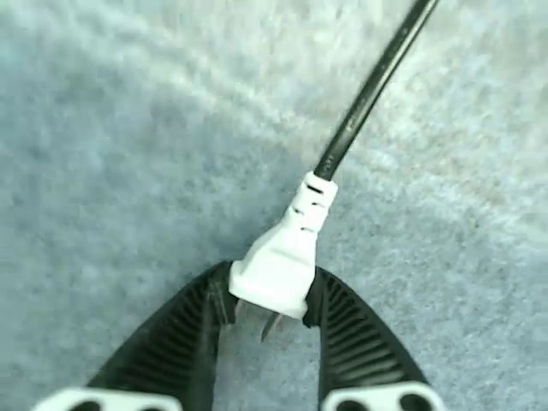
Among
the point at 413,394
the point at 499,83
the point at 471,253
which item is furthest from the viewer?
the point at 471,253

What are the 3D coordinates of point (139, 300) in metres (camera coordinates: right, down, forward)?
(-0.050, 0.033, 0.135)

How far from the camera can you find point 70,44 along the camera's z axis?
0.108 metres

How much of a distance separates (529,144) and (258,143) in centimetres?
10.3

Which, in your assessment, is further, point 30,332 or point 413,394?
point 30,332

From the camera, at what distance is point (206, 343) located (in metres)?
0.094

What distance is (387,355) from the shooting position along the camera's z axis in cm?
8.9

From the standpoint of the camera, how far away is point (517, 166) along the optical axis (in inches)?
5.85

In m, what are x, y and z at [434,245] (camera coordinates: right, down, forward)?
(0.059, 0.016, 0.153)

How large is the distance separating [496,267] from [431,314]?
3.3cm

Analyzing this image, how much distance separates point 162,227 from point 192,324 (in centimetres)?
4.3

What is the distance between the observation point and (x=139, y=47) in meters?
0.112

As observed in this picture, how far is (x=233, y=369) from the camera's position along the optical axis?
0.152 meters

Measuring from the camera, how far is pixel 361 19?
12.2 cm

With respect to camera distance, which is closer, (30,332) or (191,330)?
(191,330)

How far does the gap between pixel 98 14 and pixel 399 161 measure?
0.344 ft

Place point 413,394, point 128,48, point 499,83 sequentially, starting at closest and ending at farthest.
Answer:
1. point 413,394
2. point 128,48
3. point 499,83

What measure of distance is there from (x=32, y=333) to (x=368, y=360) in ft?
0.371

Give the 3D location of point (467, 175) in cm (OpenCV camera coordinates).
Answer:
(6.9, -1.2, 14.6)

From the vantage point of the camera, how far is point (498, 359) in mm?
178

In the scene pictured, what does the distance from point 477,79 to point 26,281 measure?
0.542 feet

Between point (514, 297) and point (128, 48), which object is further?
point (514, 297)

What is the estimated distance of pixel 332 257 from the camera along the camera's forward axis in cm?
14.6
